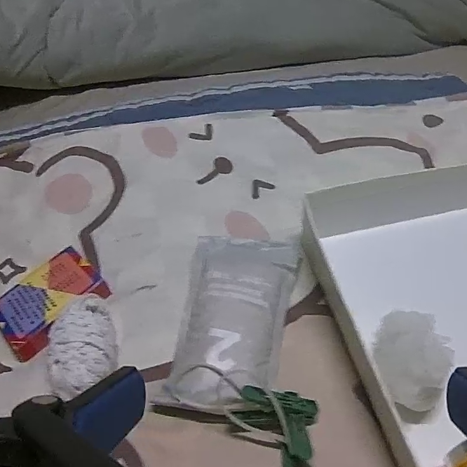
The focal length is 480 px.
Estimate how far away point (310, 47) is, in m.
0.628
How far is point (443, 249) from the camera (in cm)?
39.9
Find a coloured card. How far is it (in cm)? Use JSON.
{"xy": [49, 307], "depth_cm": 32.6}
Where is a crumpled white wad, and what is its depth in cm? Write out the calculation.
Pixel: (415, 358)
Edges: (380, 381), (450, 343)
Size in the image = sqrt((450 - 380)^2 + (381 - 343)^2) = 80 px
True size: about 5.1 cm
Distance from the camera = focal length * true size / size in the image = 480 * 5.1 / 80 = 30.6 cm
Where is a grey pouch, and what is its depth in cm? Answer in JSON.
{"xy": [234, 316], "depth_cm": 31.9}
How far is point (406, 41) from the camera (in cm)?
67.8
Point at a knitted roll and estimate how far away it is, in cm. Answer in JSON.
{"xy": [81, 348], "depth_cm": 28.0}
